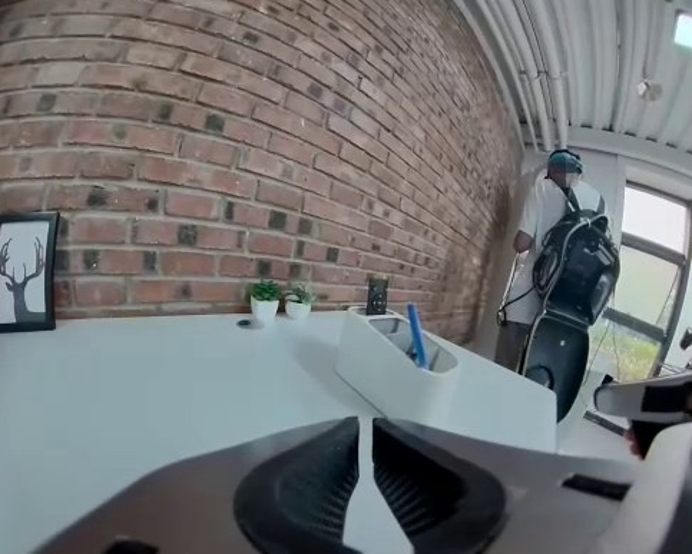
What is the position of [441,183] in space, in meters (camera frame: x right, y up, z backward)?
(0.438, 0.449, -0.940)

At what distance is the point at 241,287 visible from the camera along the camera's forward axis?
1.638 feet

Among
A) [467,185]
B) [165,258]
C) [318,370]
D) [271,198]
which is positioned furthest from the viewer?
[467,185]

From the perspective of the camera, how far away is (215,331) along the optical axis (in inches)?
14.94

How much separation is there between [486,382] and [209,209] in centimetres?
68.4

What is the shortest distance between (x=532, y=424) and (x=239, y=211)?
27.87 inches

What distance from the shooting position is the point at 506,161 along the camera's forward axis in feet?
4.935

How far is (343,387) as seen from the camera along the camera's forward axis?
28.3cm

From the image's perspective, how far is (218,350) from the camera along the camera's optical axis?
0.318 m

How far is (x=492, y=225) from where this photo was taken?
5.046ft

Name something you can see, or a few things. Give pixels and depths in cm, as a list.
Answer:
- container [394,370]: 23.2 cm

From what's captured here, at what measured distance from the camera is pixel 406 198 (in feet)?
2.639

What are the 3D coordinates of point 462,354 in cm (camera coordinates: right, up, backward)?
(30.4, -19.7, -49.3)

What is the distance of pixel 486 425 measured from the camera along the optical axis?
0.230 meters

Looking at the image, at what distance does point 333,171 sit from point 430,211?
0.531m

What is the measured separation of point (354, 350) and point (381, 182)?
1.978 ft

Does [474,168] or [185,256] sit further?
[474,168]

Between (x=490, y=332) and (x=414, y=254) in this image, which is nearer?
(x=414, y=254)
